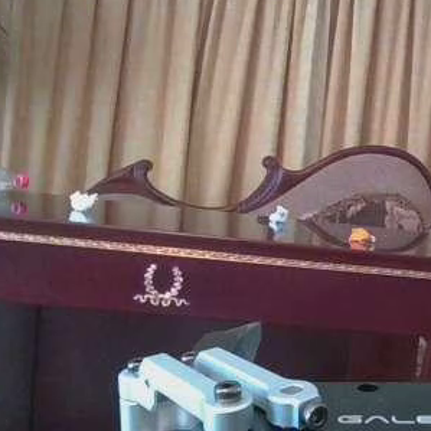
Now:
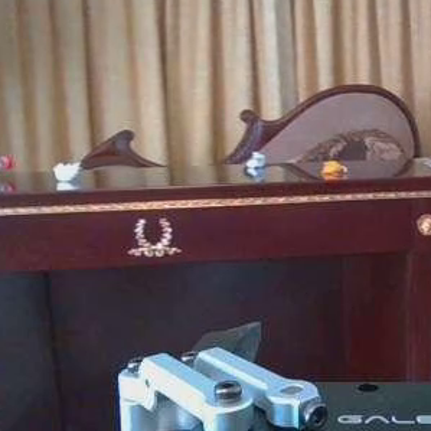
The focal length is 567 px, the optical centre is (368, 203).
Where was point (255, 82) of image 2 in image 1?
[282, 130]
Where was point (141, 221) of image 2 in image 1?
[153, 266]
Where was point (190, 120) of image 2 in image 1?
[211, 158]
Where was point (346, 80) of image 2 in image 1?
[373, 139]
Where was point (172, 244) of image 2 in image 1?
[180, 295]
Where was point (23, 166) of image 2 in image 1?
[37, 186]
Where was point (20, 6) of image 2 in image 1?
[64, 26]
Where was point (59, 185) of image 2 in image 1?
[72, 214]
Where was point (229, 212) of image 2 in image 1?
[247, 269]
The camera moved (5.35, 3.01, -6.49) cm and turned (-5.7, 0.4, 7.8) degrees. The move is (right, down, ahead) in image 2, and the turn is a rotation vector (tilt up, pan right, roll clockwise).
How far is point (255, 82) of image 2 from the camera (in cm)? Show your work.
Match in image 1: (282, 130)
Lens distortion: small
With the camera's turn undone = (282, 130) rotated by (5.7, -0.4, -7.8) degrees = (263, 85)
Shift in x = 263 - 255 = 8 px, too small to triangulate
Depth ~ 313.4 cm
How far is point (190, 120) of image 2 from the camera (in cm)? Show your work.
Match in image 1: (211, 158)
Lens distortion: small
With the camera's turn undone = (211, 158) rotated by (5.7, -0.4, -7.8) degrees = (196, 123)
Shift in x = 196 - 190 = 6 px, too small to triangulate
Depth ~ 311.6 cm
